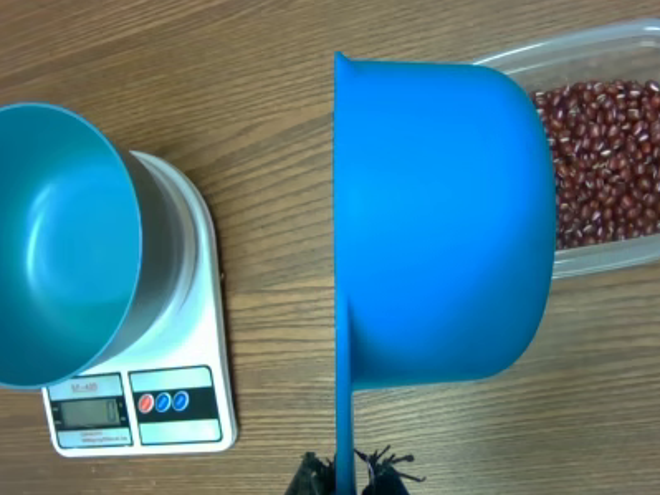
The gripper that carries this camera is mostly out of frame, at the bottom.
Would a 71cm advance of the TCP along its approach vector fall short of the blue bowl at [42, 260]? (yes/no) No
Distance from the end of the fingers to the small blue plastic scoop at [442, 154], please. That's about 6.2cm.
Looking down from my wrist, is the blue bowl at [42, 260] off to my left? (yes/no) Yes
